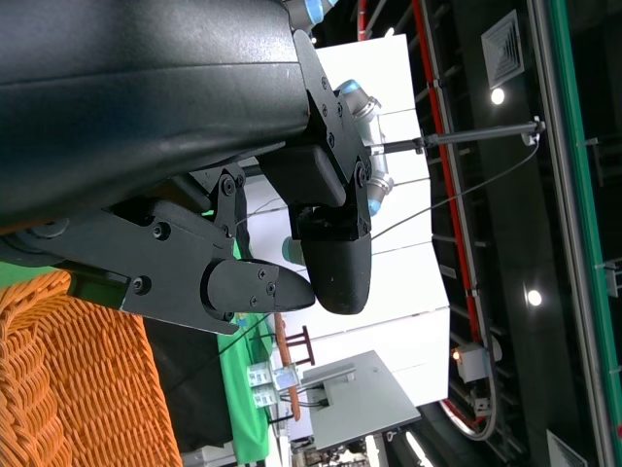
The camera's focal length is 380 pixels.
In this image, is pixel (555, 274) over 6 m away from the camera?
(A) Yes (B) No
B
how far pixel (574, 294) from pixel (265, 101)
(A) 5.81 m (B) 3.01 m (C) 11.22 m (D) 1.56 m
B
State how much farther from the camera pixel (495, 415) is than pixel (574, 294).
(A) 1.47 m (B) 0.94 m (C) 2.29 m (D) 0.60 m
A
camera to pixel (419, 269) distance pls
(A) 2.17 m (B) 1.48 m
A
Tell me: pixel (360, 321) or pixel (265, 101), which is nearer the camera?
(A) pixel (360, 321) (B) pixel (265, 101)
B
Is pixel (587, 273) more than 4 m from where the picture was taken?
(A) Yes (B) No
B
